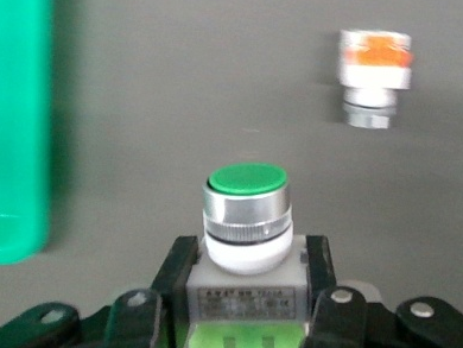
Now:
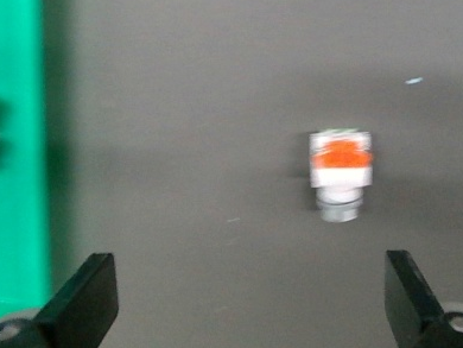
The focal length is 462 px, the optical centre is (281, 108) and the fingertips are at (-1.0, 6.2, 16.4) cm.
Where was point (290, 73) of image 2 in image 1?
out of view
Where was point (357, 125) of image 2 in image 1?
[394, 26]
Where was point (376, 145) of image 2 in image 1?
[414, 48]
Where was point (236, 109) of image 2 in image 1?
[262, 1]
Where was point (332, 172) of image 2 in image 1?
[367, 69]
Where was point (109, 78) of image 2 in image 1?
out of view
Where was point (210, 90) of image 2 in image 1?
out of view
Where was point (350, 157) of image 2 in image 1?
[388, 54]
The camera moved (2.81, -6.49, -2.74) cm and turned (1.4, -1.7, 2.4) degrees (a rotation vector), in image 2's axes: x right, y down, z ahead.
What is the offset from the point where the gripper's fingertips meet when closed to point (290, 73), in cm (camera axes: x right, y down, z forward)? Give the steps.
Same point in image 1: out of view, so can't triangulate
Depth by eye: about 33.4 cm
Right of the camera = (x - centre x) * depth / focal length = (290 - 281) * 33.4 / 462 = 0.7 cm
Down from the camera = (y - centre y) * depth / focal length = (73 - 108) * 33.4 / 462 = -2.5 cm
From the fingertips = (right, down, depth) - fingertips = (0.7, -2.5, 33.4) - (-1.0, 6.2, 16.4) = (1.7, -8.7, 17.0) cm
Between the fingers? no
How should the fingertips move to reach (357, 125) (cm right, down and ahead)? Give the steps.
Same point in image 1: (394, 26)
Lens distortion: small
Corrected for the turn = (394, 26) rotated by (-1.4, 1.7, -2.4) degrees = (405, 32)
Disparity in y = 32 - 125 = -93 px
Pixels from centre = 32 - 108 = -76 px
Depth = (focal length * move down - pixels from centre * move ahead) / disparity = (462 * (-6.49) - (-76) * (-2.74)) / (-93) = (-2998.38 - 208.24) / (-93) = -3206.62 / (-93) = 34.5 cm
Right of the camera = (x - centre x) * depth / focal length = (357 - 281) * 34.5 / 462 = 5.7 cm
Down from the camera = (y - centre y) * depth / focal length = (125 - 108) * 34.5 / 462 = 1.3 cm
From the fingertips = (right, down, depth) - fingertips = (5.7, 1.3, 34.5) - (-1.0, 6.2, 16.4) = (6.7, -4.9, 18.1) cm
Between the fingers? no
